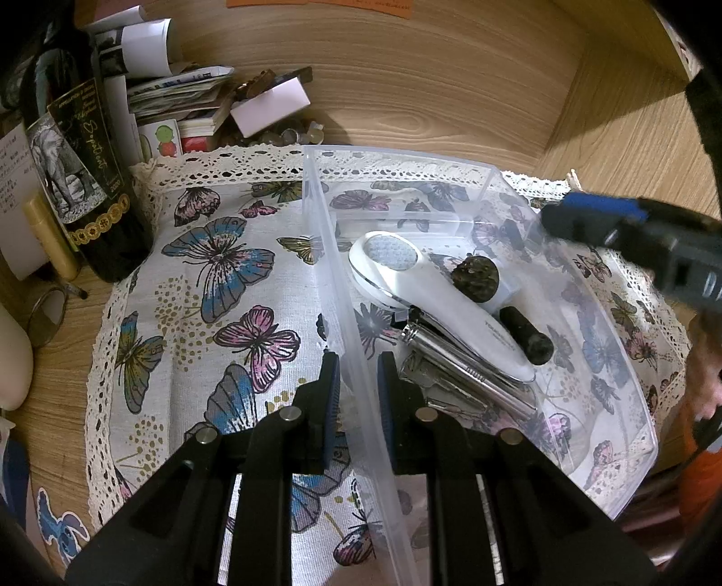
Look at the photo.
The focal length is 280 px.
(1) Do you think the dark short cylinder at (525, 336) or the wooden worktop at (428, 85) is closer to the camera? Use a full sentence.
Solution: The dark short cylinder at (525, 336) and the wooden worktop at (428, 85) differ in depth, and the closer of them is the dark short cylinder.
(2) From this vantage point, how far off is the butterfly-print cloth at (198, 289)? Use a full sentence.
Solution: Looking through the camera, the butterfly-print cloth at (198, 289) is about 16.8 centimetres away.
(3) Please report the distance between the lens and the spot at (525, 149). Use a full sentence.
Solution: Along the camera's viewing axis, the spot at (525, 149) is 38.1 centimetres out.
(4) How far into the scene is the spot at (147, 137), counting from the camera? Use a full sentence.
Solution: Seen from the camera, the spot at (147, 137) lies at a depth of 15.1 centimetres.
(5) Is it the spot at (357, 89) or the spot at (210, 113) that's closer to the camera? Use a full sentence.
Solution: Depth-wise, of the spot at (357, 89) and the spot at (210, 113), the nearer is the spot at (210, 113).
(6) For the log: distance between the wooden worktop at (428, 85) and the dark short cylinder at (525, 336)? Use a full sentence.
Solution: From the wooden worktop at (428, 85) to the dark short cylinder at (525, 336) it is 32.3 centimetres.
(7) How far is the spot at (479, 294) from where the picture was taken? Tell me briefly.
Solution: The depth of the spot at (479, 294) is 16.9 centimetres.
